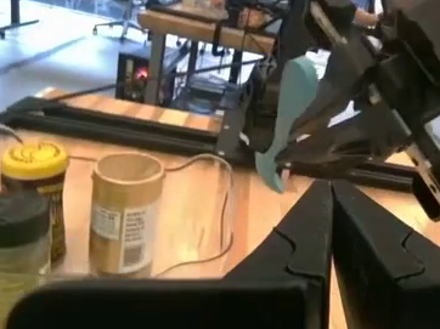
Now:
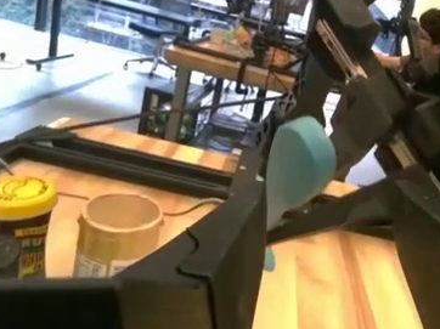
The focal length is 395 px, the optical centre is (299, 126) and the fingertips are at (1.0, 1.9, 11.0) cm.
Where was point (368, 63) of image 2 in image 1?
[349, 33]
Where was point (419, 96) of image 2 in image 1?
[383, 55]
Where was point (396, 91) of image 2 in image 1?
[368, 52]
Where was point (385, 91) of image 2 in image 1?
[360, 52]
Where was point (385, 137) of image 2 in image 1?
[362, 87]
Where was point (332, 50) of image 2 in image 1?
[321, 24]
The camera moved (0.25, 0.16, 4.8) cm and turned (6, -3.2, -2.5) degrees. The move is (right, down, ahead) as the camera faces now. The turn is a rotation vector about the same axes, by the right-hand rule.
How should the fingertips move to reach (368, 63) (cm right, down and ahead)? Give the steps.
Match in image 1: (349, 33)
Lens distortion: small
With the camera's turn undone = (349, 33) rotated by (-6, 3.2, 2.5) degrees = (374, 78)
Shift in y = 78 − 63 = 15 px
Pixels from centre = 78 − 126 = -48 px
Depth = (focal length × move down − pixels from centre × move ahead) ÷ shift = (395 × 0.16 − (-48) × 4.8) ÷ 15 = (63.2 − (-230.4)) ÷ 15 = 293.6 ÷ 15 = 19.6 cm
Right of the camera = (x − centre x) × depth ÷ focal length = (368 − 299) × 19.6 ÷ 395 = 3.4 cm
Down from the camera = (y − centre y) × depth ÷ focal length = (63 − 126) × 19.6 ÷ 395 = -3.1 cm
Offset = (right, down, depth) − fingertips = (3.4, -3.1, 19.6) − (1.0, 1.9, 11.0) = (2.4, -5.0, 8.6) cm
Between the fingers? no
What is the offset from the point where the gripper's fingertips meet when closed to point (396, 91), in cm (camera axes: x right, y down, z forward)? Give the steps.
Match in image 1: (368, 52)
Lens distortion: small
With the camera's turn undone = (368, 52) rotated by (-6, 3.2, 2.5) degrees = (392, 97)
Shift in y = 97 − 91 = 6 px, too small to triangulate
Estimated depth ≈ 18.6 cm
Right of the camera = (x − centre x) × depth ÷ focal length = (396 − 299) × 18.6 ÷ 395 = 4.6 cm
Down from the camera = (y − centre y) × depth ÷ focal length = (91 − 126) × 18.6 ÷ 395 = -1.6 cm
Offset = (right, down, depth) − fingertips = (4.6, -1.6, 18.6) − (1.0, 1.9, 11.0) = (3.6, -3.5, 7.6) cm
Between the fingers? no
